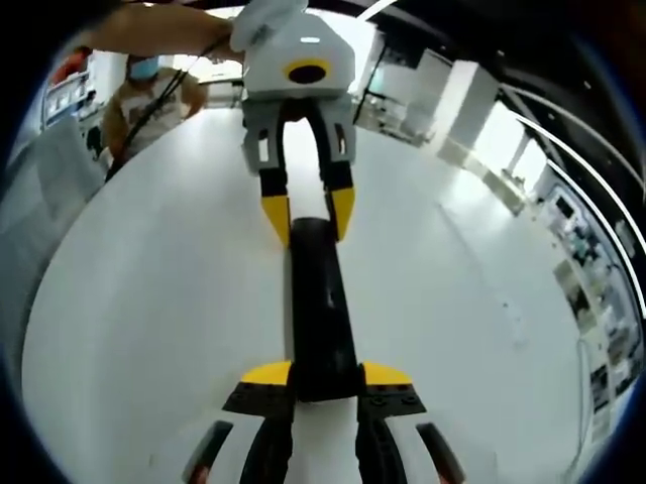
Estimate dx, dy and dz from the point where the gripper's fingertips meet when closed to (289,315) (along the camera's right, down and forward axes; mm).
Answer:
(-37, -14, 24)

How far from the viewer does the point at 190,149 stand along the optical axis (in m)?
0.29

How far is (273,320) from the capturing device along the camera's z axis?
0.15 meters

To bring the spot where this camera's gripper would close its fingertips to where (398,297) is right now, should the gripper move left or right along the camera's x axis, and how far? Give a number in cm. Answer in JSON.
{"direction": "right", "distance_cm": 5.8}

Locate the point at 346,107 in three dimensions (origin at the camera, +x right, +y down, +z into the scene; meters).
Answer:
(0.019, -0.128, 0.146)

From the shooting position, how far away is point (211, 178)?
0.785 ft

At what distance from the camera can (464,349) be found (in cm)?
16.6

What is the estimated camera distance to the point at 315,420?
0.11 metres

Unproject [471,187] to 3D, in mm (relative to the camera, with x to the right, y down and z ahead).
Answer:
(529, -258, 598)

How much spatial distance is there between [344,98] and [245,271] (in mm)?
168

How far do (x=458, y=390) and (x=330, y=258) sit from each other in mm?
167

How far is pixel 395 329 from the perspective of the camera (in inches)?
6.51

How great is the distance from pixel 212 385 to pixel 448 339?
20.1cm

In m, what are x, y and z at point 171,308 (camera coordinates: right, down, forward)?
(-0.113, 0.036, 0.127)

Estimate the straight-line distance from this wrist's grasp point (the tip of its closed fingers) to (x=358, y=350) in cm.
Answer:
2.6

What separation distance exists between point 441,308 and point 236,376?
0.20 meters

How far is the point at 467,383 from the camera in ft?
0.46

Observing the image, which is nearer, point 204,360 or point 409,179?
point 204,360

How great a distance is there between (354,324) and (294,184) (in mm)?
197

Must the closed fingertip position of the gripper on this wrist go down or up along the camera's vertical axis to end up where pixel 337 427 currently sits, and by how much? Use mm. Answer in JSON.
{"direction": "down", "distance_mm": 53}

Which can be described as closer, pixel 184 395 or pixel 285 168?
pixel 184 395

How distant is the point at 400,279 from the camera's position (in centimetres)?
20.5

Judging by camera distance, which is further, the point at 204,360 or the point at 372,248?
the point at 372,248

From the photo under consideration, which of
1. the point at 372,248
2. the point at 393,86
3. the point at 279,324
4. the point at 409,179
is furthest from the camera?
the point at 393,86

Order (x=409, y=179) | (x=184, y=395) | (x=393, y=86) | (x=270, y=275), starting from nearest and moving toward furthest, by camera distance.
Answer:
(x=184, y=395), (x=270, y=275), (x=409, y=179), (x=393, y=86)

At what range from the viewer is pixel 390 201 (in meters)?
0.31

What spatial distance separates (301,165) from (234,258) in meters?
0.21
